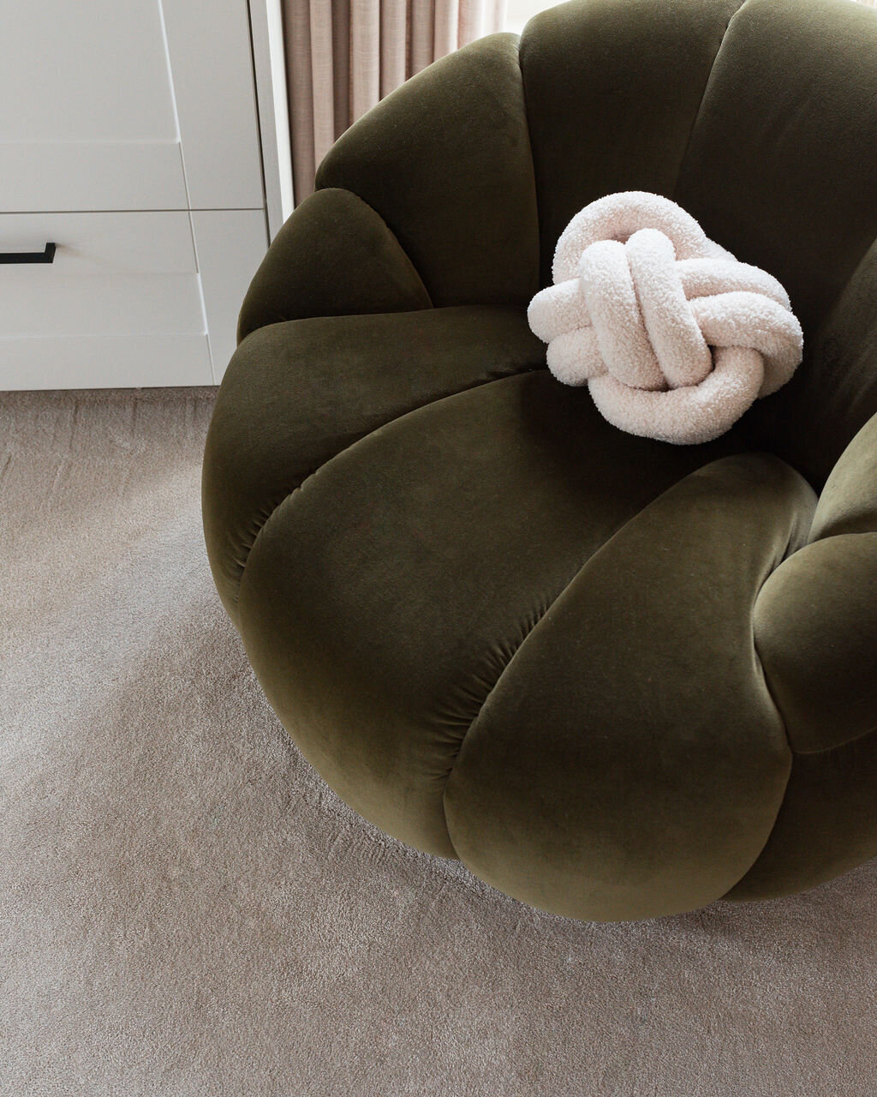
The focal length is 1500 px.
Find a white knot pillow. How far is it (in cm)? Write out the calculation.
Position in the image: (664, 320)
Opposite edges: (558, 246), (766, 395)
Apparent size = √((766 - 558)² + (395 - 246)²) = 256 px
True size ≈ 26.0 cm
Depth = focal length · true size / apparent size = 1500 · 26.0 / 256 = 152.3 cm
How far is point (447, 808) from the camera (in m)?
1.386
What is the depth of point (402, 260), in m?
1.713
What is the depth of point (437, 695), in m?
1.357
